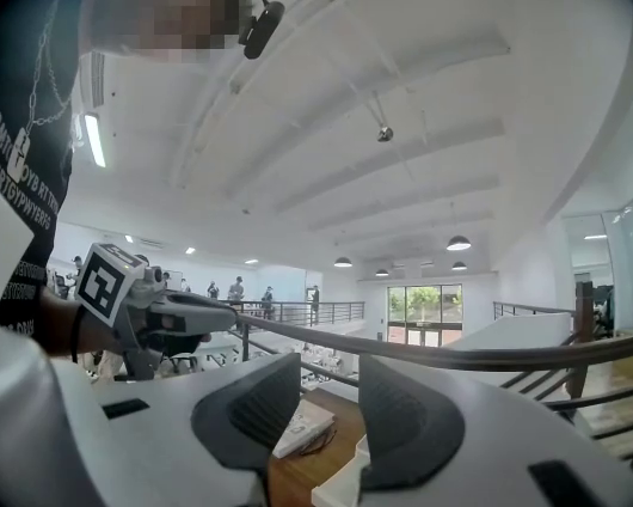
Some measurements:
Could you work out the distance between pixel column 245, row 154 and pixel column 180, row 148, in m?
1.19 m.
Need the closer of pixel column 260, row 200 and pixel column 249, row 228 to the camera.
Pixel column 260, row 200.
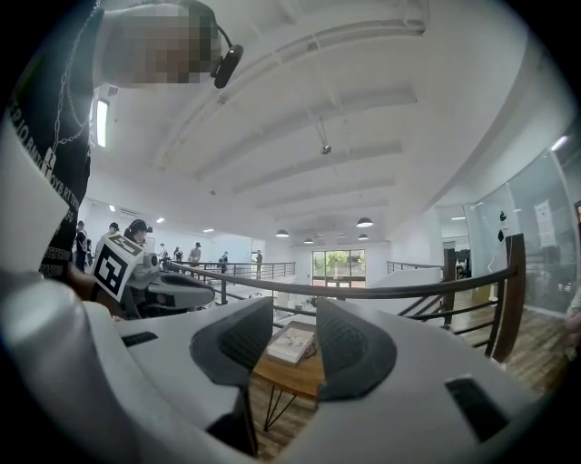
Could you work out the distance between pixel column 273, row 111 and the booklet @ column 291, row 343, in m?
3.22 m.
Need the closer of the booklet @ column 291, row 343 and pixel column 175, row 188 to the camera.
The booklet @ column 291, row 343.
